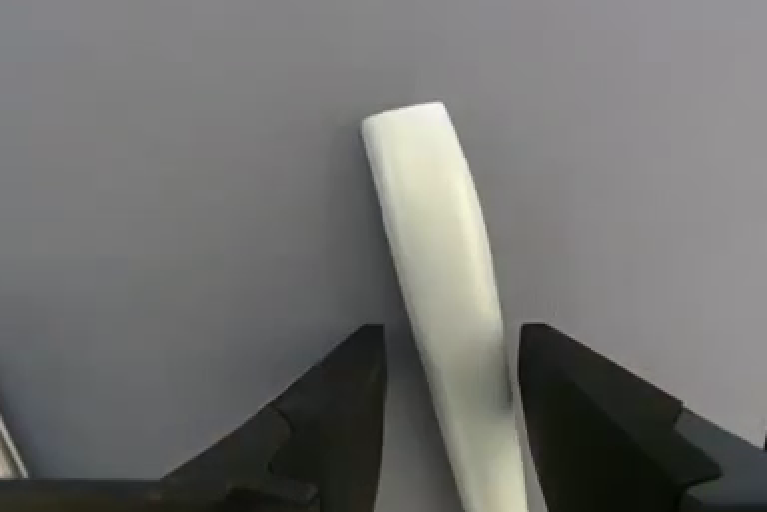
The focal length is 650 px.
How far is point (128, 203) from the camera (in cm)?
9.7
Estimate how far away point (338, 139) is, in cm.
10.5
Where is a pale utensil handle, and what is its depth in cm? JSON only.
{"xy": [444, 279], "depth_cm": 10.1}
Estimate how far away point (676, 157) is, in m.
0.122
